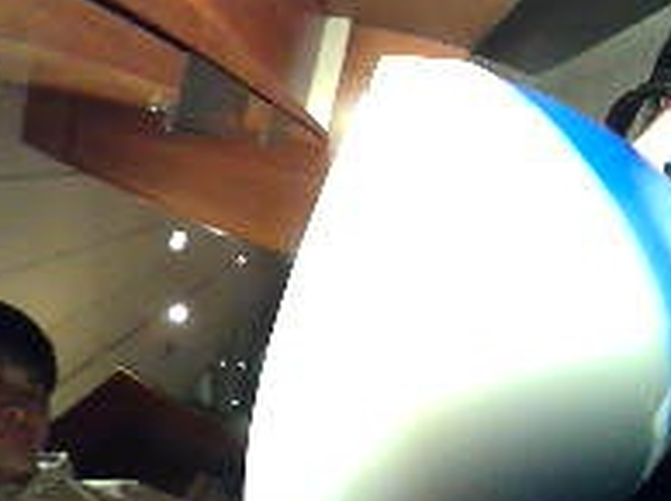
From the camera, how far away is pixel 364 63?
56.8 centimetres

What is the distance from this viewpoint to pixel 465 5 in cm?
35.3

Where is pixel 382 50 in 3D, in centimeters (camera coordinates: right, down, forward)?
(13.6, -49.3, 54.9)

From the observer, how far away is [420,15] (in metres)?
0.429

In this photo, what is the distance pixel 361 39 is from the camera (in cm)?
54.3

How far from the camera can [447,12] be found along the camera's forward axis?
0.393 metres

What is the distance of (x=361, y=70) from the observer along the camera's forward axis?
576 millimetres

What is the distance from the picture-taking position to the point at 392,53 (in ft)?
1.806

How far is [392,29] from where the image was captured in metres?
0.512

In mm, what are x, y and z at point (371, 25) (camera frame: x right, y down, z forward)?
(112, -547, 514)

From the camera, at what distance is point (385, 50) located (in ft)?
1.800

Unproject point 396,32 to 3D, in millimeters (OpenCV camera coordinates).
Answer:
(175, -533, 525)
